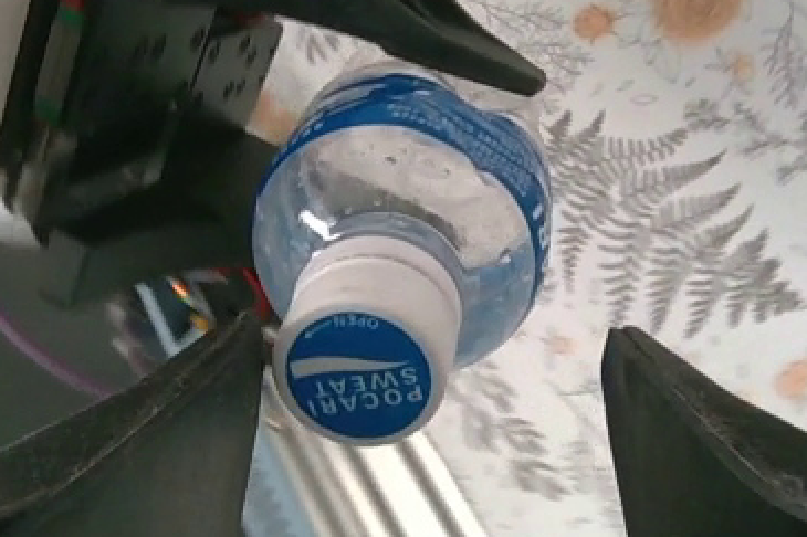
Input: With only a small cloth at hand, which would be harder to cover completely, the bottle located at column 401, row 233 or the white cap located at column 365, row 343?
Output: The bottle
Input: Which one could be packed into the other's tight-fitting case, the white cap located at column 365, row 343 or the bottle located at column 401, row 233?
Output: The white cap
Input: Zoomed in at the top of this image and scrolling down, which of the bottle located at column 401, row 233 or the white cap located at column 365, row 343 comes into view first?
Output: The bottle
